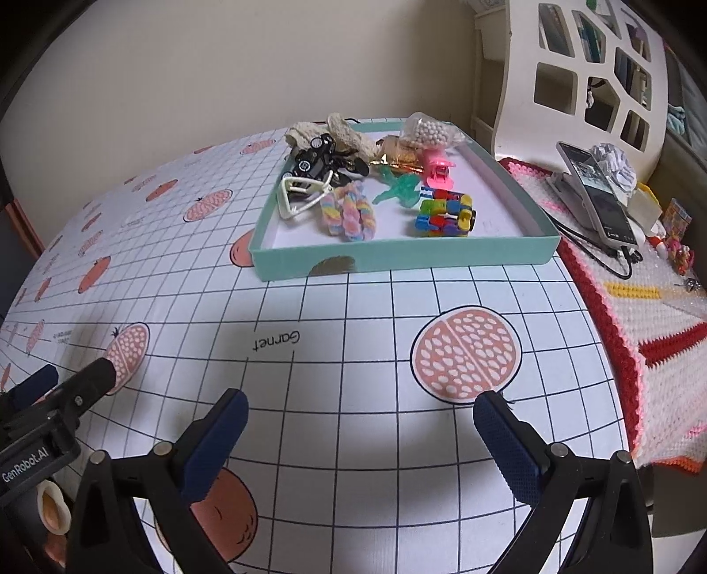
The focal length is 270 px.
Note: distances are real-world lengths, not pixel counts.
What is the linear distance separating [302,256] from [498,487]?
174 millimetres

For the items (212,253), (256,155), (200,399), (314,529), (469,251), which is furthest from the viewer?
(256,155)

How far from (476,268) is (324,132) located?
0.687 ft

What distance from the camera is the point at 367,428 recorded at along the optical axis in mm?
124

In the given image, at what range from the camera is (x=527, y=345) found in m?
0.143

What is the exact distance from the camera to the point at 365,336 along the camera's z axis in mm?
157

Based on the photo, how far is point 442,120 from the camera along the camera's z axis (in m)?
0.504

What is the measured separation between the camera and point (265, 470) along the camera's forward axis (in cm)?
11.3

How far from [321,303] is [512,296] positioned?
130 mm

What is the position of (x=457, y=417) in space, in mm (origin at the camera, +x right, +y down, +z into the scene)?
(50, 54, 124)

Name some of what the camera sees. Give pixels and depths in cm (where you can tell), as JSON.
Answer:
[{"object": "pastel twisted scrunchie", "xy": [349, 214], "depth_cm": 18.5}, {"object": "black toy car", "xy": [316, 157], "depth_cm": 22.1}, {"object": "cable", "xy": [627, 254]}, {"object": "shallow teal box", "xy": [398, 258], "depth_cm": 17.7}, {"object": "cream triangular clip", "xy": [303, 194]}, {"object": "crocheted mat", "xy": [654, 309]}]

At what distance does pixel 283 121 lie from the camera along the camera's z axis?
52.0cm

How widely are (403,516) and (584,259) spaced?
0.851ft

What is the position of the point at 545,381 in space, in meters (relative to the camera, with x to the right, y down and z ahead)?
(0.109, 0.041, 0.128)

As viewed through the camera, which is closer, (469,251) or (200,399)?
(200,399)

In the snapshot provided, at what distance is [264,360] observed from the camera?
5.95 inches

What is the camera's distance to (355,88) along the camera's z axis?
458 millimetres

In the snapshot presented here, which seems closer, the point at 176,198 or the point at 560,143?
the point at 560,143
